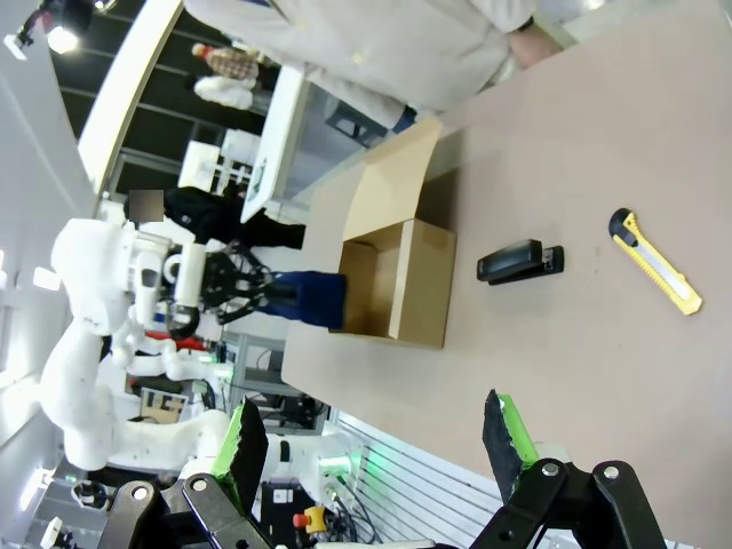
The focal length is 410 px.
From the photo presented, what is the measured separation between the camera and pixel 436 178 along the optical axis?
0.726 m

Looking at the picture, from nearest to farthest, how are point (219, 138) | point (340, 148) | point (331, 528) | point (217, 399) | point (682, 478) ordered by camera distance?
point (682, 478), point (331, 528), point (217, 399), point (340, 148), point (219, 138)

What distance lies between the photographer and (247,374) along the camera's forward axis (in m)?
2.538

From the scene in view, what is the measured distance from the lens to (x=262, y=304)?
61.3cm

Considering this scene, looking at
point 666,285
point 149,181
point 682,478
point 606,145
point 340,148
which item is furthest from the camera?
point 149,181

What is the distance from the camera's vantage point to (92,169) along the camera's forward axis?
5.014 metres

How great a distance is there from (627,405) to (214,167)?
17.512 ft

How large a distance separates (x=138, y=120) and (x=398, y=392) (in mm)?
6802

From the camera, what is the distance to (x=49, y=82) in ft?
7.378

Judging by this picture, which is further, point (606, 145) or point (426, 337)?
point (426, 337)

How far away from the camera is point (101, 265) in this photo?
49.0 cm

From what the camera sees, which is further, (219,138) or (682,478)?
(219,138)

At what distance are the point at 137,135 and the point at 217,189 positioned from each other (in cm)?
216.5

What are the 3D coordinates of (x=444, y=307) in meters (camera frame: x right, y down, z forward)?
(0.120, 0.032, 0.625)

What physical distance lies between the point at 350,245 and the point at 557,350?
1.546 ft

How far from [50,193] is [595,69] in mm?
4367

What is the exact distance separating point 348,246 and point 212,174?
4723mm

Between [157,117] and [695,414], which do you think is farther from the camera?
[157,117]

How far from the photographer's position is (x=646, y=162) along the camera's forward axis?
0.369 metres

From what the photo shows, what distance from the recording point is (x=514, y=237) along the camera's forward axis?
54.0cm

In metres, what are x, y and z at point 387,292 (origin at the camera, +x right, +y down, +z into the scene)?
(0.041, 0.012, 0.795)

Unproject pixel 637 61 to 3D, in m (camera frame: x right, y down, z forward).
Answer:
(0.335, -0.277, 0.379)

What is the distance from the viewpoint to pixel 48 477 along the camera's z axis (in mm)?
3587
